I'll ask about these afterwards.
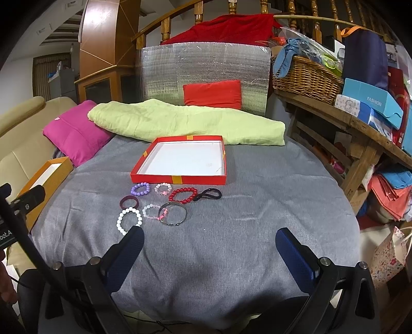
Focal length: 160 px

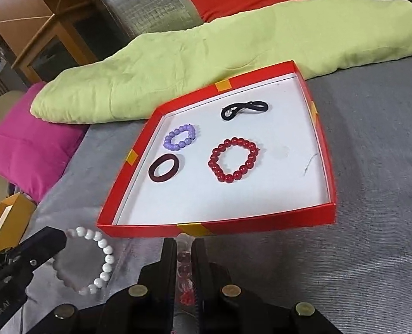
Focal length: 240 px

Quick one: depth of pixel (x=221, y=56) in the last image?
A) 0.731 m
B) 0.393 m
B) 0.393 m
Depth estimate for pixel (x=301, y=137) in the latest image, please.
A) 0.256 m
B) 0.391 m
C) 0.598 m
A) 0.256 m
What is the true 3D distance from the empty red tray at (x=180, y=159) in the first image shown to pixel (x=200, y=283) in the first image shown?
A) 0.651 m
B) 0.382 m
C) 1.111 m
B) 0.382 m
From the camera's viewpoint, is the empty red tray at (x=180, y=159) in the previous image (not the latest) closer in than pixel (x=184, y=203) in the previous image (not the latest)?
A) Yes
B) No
B) No
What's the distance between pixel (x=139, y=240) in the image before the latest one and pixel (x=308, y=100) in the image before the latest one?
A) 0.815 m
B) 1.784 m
A) 0.815 m
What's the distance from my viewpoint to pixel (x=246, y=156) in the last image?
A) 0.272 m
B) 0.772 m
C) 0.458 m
A) 0.272 m
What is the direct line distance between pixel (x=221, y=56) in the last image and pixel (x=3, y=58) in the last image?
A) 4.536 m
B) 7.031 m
A) 4.536 m
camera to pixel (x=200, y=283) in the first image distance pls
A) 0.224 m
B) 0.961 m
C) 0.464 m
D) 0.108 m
A) 0.224 m
